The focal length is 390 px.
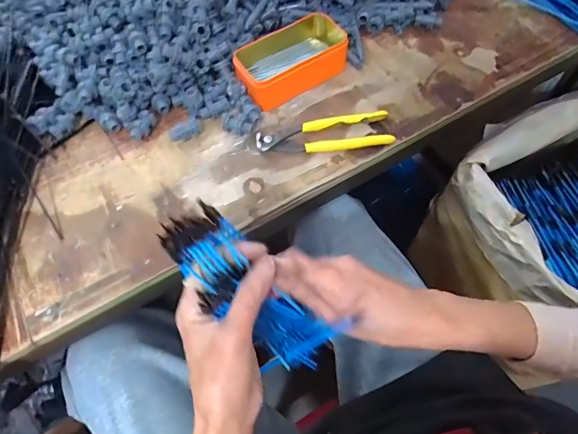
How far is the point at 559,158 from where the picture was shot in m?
0.586

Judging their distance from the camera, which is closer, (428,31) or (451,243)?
(428,31)

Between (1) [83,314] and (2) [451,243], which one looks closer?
(1) [83,314]

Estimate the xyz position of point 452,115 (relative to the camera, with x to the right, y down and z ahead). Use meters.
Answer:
(0.210, -0.130, 0.502)

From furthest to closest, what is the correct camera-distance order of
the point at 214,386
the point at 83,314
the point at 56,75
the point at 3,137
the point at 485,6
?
the point at 485,6 → the point at 56,75 → the point at 3,137 → the point at 83,314 → the point at 214,386

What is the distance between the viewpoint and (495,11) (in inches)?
22.08

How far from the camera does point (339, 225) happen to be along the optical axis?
50.2cm

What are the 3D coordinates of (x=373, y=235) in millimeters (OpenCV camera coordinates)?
(108, 23, 503)

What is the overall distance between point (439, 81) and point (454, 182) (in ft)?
0.445

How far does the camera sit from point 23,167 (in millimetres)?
472

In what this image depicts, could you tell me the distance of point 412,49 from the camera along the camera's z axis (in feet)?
1.804

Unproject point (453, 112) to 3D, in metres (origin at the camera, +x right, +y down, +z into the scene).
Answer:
(0.210, -0.133, 0.500)

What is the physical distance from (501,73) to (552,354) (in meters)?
0.361

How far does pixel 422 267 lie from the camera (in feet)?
2.364

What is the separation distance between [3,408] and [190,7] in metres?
0.898

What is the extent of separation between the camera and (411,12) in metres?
0.549

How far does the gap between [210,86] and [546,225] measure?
0.507 metres

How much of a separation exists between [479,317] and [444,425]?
182 mm

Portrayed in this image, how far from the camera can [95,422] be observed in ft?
1.412

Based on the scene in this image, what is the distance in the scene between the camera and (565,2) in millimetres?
520

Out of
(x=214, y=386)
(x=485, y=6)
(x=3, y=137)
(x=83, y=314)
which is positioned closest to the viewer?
(x=214, y=386)

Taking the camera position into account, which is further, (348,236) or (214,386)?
(348,236)

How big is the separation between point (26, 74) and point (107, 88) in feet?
0.359
